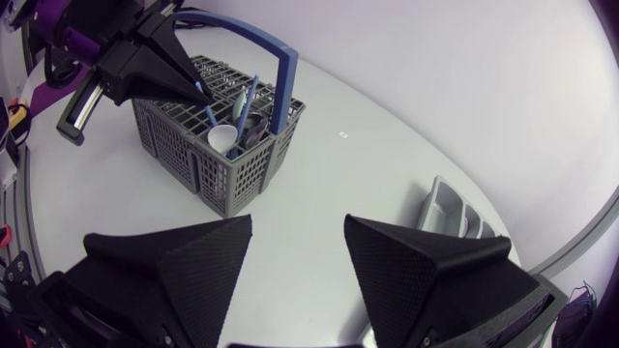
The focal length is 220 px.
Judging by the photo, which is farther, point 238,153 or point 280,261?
point 280,261

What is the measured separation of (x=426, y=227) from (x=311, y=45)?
67.1 centimetres

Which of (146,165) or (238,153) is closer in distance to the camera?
(238,153)

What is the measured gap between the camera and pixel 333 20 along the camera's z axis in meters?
0.604

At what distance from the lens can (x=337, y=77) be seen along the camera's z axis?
0.708m

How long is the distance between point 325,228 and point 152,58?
0.960ft

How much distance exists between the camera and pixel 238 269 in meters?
0.096

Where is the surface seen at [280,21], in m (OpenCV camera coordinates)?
(-0.079, -0.537, 0.711)

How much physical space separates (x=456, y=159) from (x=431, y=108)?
184 millimetres

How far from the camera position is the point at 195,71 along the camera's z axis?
6.06 inches

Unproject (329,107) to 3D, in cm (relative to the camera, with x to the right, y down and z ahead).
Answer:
(7.3, -14.0, 54.4)

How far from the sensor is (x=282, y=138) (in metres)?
0.253

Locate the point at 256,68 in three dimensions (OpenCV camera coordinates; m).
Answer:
(-0.128, -0.277, 0.594)

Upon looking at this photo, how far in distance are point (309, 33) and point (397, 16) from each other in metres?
0.313

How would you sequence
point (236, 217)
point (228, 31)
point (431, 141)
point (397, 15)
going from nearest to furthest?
point (236, 217), point (397, 15), point (431, 141), point (228, 31)

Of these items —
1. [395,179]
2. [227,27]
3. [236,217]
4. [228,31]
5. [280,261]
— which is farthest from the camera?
[228,31]

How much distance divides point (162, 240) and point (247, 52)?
74.1cm

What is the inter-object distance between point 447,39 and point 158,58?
65.6cm

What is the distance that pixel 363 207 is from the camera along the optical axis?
355 millimetres

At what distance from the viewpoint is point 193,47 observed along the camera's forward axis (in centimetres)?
60.6

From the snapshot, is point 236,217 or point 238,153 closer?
point 236,217

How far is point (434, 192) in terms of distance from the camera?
1.145 ft

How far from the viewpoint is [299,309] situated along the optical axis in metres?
0.219
